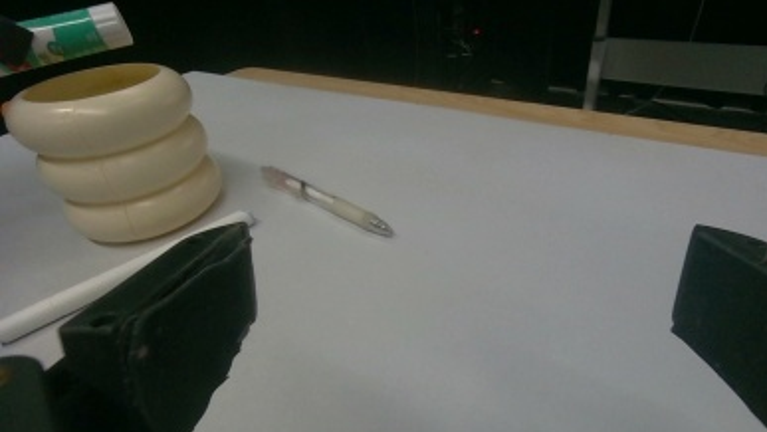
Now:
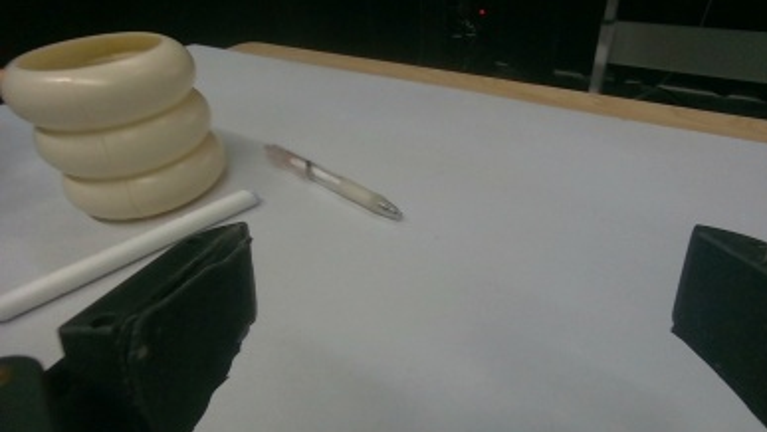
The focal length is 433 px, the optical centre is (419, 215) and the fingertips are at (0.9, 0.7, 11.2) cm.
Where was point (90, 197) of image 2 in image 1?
[89, 221]
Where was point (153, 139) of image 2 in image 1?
[151, 164]
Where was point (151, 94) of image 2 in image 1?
[149, 121]
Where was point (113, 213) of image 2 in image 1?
[112, 236]
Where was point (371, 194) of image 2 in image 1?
[363, 212]
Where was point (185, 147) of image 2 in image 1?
[182, 171]
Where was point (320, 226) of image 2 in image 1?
[314, 244]
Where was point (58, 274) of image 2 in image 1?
[59, 296]
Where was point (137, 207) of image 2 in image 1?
[136, 229]
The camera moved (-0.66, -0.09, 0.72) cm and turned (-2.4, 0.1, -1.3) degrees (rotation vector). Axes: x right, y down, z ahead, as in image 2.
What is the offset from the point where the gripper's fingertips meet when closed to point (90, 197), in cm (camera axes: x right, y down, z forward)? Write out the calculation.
Match in image 1: (89, 221)
Lens distortion: small
With the camera's turn undone = (89, 221) rotated by (2.4, -0.1, 1.3) degrees = (88, 195)
Disparity in x = 88 - 90 = -2 px, too small to triangulate
Depth ~ 26.8 cm
Right of the camera ~ -20.6 cm
Down from the camera ~ -1.2 cm
From the fingertips = (right, down, depth) - fingertips = (-20.6, -1.2, 26.8) - (0.9, 0.7, 11.2) = (-21.5, -1.9, 15.6) cm
Would the fingertips close on that exact spot? no
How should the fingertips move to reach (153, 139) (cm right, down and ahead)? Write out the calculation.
Match in image 1: (151, 164)
Lens distortion: small
With the camera's turn undone = (151, 164) rotated by (2.4, -0.1, 1.3) degrees = (150, 139)
Disparity in x = 150 - 153 = -3 px, too small to triangulate
Depth ~ 26.1 cm
Right of the camera ~ -16.2 cm
Down from the camera ~ -4.6 cm
From the fingertips = (right, down, depth) - fingertips = (-16.2, -4.6, 26.1) - (0.9, 0.7, 11.2) = (-17.1, -5.3, 14.9) cm
Would the fingertips close on that exact spot? no
